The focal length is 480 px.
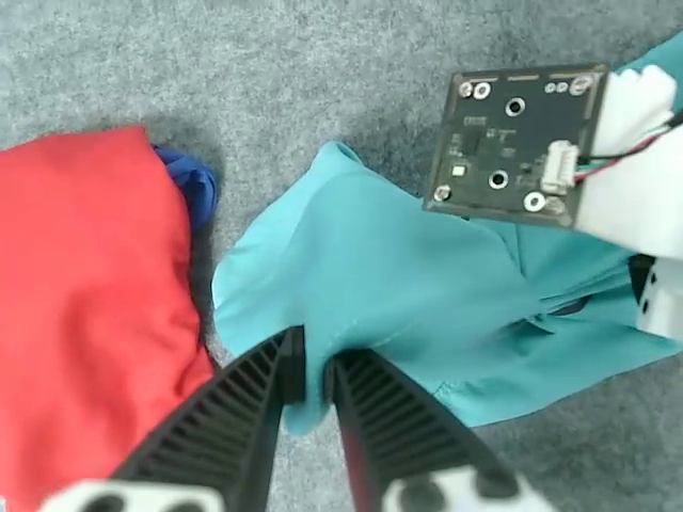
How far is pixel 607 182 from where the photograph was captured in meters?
0.111

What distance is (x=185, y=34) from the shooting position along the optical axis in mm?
260

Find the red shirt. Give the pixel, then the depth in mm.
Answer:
(85,299), 220 mm

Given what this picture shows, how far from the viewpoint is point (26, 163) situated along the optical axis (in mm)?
220

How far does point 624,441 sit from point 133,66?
0.324 metres

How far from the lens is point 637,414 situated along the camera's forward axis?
24.1cm

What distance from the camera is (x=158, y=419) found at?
256mm

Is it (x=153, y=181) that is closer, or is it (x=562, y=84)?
(x=562, y=84)

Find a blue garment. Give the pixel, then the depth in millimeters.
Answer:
(197, 187), 246 millimeters

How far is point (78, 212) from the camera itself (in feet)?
0.707

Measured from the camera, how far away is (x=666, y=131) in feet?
0.354

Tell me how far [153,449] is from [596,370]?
0.683 feet

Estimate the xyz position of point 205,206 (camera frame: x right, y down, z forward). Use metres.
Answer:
(-0.071, -0.026, 0.254)

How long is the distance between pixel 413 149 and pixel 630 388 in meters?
0.161

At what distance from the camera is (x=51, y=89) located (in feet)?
0.894

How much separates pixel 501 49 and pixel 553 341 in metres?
0.145

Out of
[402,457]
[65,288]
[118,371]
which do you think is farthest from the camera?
[118,371]

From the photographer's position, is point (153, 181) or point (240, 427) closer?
point (240, 427)

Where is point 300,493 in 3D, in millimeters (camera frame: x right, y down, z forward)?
(-22, 129, 264)
